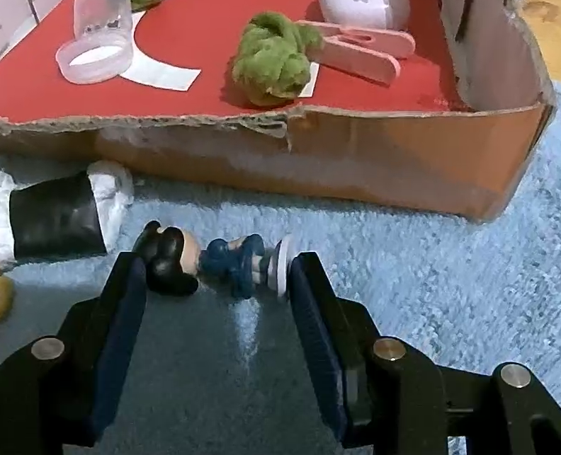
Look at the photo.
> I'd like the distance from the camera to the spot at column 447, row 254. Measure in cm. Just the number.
14.2
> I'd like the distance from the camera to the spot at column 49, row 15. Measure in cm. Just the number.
24.4
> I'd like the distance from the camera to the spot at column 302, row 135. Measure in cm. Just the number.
11.0
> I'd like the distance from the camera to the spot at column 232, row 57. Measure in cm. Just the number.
20.0
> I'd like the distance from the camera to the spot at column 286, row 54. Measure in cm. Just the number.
15.5
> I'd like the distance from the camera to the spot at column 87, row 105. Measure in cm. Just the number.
18.3
